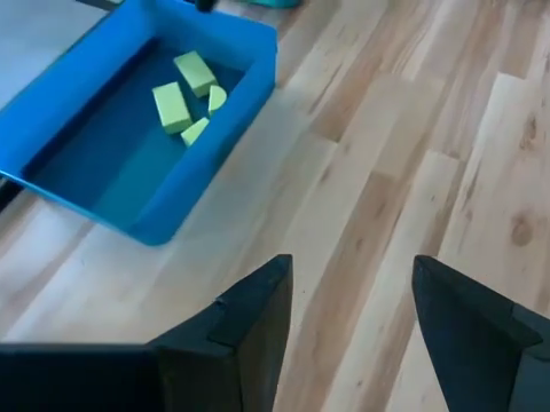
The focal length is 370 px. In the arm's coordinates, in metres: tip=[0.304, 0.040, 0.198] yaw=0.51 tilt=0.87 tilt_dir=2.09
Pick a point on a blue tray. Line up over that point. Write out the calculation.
Blue tray: at (152, 212)
Where the gripper would land: (345, 366)
Offset right in the picture ≈ -0.153 m
Offset up in the picture ≈ 0.110 m
Picture right, in the arm's axes = (cos(yaw), sin(yaw)) = (cos(0.51), sin(0.51)) = (0.873, 0.488)
Picture up, in the arm's axes = (-sin(yaw), cos(yaw)) = (-0.488, 0.873)
Move = offset right × picture right + offset up × picture up = -0.153 × (0.873, 0.488) + 0.110 × (-0.488, 0.873) = (-0.187, 0.021) m
Goal = tip + move = (0.304, 0.040) + (-0.187, 0.021) = (0.117, 0.061) m
Distance to move = √((-0.187)² + 0.021²) = 0.188 m
Lined up already (within 0.02 m)? 0.188 ≥ 0.02, so no
